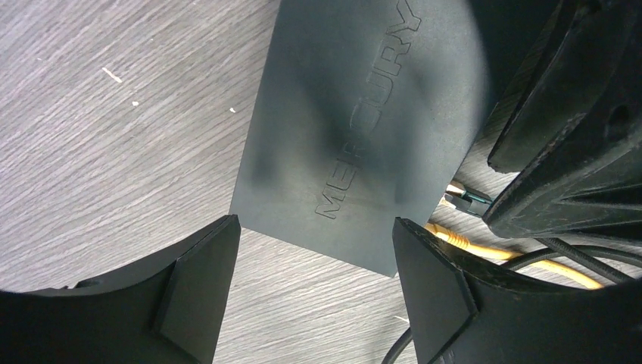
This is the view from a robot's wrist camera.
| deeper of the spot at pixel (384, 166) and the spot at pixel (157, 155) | The spot at pixel (157, 155) |
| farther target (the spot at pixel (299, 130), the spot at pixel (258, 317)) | The spot at pixel (258, 317) |
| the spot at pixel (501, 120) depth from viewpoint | 7 in |
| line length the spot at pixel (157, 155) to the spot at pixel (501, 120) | 8 in |
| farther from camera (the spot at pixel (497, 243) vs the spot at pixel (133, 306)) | The spot at pixel (497, 243) |
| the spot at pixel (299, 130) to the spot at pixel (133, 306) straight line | 4 in |
